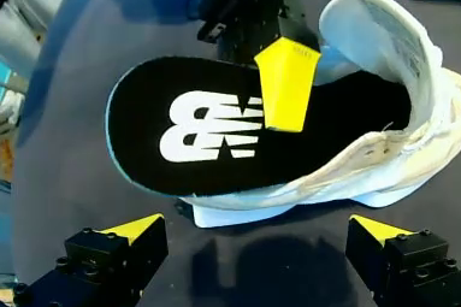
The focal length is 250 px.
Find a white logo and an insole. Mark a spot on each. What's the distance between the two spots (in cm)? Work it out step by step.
White logo: pixel (223, 117), depth ≈ 10.5 cm
Insole: pixel (185, 120), depth ≈ 9.5 cm
Gap in the image plane ≈ 1.3 cm
Depth gap = 10.5 − 9.5 = 1.0 cm
Distance = √(gap in the image plane² + depth gap²) = √(1.3² + 1.0²) = 1.6 cm
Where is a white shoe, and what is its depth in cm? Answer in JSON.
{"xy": [370, 167], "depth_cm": 12.4}
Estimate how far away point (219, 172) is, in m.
0.099
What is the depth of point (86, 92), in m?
0.274
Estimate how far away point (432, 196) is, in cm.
19.5
